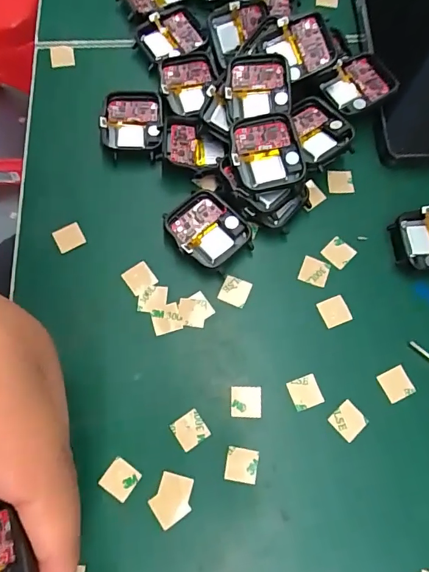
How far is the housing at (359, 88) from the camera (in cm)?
27.6
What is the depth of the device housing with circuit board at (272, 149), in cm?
24.4
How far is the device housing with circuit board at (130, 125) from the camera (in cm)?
27.5
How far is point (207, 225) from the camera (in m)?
0.246
